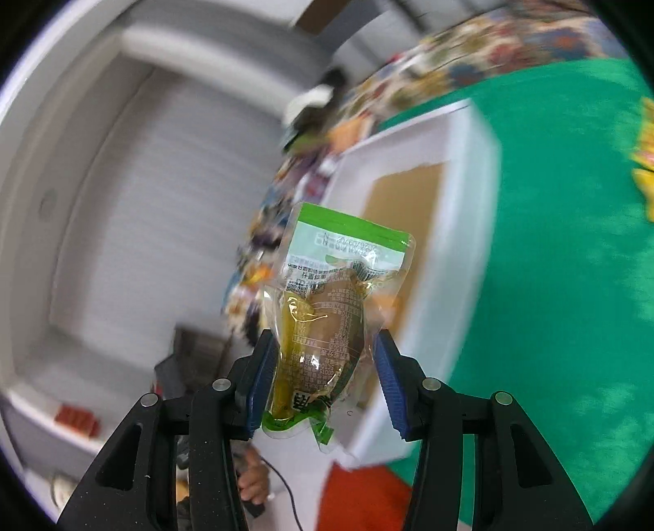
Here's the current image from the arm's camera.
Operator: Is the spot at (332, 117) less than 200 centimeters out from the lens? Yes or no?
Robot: yes
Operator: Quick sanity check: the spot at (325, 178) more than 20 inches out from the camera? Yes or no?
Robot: yes
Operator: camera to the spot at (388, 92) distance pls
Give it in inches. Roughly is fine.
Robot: 40 inches
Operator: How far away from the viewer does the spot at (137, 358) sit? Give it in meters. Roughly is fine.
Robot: 2.57 meters
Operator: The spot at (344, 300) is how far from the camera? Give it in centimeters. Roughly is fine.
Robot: 13 centimeters
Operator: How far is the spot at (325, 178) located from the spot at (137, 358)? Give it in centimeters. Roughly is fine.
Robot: 342 centimeters
